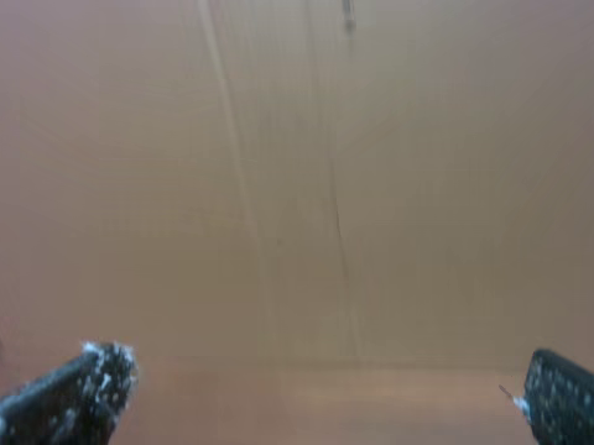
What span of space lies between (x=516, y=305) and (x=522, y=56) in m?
0.330

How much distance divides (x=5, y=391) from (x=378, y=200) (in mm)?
842

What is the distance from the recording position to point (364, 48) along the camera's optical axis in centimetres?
48.7

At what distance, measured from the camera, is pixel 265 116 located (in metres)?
0.561

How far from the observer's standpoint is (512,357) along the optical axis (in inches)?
22.24

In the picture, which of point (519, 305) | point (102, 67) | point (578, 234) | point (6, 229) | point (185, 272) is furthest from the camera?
point (6, 229)

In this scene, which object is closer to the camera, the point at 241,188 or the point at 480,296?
the point at 480,296

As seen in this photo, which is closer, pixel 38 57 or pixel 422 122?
pixel 422 122

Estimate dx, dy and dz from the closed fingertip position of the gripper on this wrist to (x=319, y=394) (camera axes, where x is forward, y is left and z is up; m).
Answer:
(0.547, -0.029, -0.242)

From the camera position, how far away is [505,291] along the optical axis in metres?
0.536

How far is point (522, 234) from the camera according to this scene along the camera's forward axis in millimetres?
503

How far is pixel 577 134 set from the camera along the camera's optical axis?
443 mm

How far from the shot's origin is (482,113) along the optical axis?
46.9 centimetres

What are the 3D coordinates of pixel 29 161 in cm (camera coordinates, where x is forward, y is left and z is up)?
(72.5, 45.6, 10.5)

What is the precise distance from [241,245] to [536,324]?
1.483 feet

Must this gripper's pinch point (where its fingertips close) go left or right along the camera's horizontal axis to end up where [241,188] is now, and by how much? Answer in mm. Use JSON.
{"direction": "left", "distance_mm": 89}

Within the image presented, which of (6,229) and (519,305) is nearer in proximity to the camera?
(519,305)

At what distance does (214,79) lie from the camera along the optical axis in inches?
22.28

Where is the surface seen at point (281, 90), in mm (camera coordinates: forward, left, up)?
(541, 19, 177)

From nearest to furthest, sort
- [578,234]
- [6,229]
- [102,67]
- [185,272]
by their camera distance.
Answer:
[578,234]
[102,67]
[185,272]
[6,229]

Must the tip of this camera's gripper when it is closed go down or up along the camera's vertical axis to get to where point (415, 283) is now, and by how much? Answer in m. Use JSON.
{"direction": "down", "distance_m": 0.055}

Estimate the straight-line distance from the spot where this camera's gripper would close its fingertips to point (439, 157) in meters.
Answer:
0.462

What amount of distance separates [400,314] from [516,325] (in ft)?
0.544

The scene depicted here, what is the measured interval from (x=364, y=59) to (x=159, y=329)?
594mm

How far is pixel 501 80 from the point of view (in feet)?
1.476

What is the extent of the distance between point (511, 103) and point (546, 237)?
18.2 cm

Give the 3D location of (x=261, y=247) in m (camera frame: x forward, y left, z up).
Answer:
(0.637, 0.053, -0.040)
